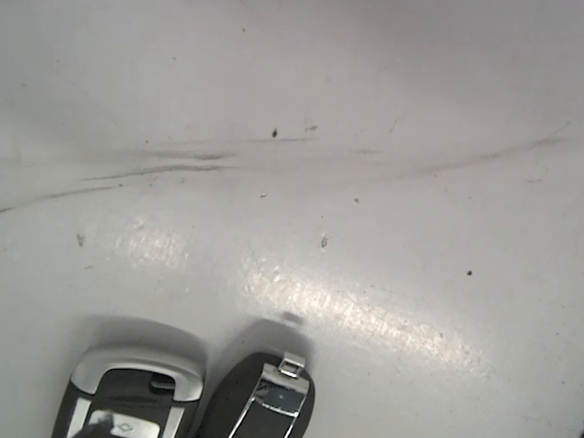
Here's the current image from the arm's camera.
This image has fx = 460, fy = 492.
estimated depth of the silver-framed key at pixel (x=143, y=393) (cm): 15.3
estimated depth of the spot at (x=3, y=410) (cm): 17.0
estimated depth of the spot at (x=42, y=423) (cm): 17.3
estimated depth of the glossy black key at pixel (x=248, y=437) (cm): 15.4
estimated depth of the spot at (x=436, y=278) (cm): 15.2
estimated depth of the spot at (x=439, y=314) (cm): 15.8
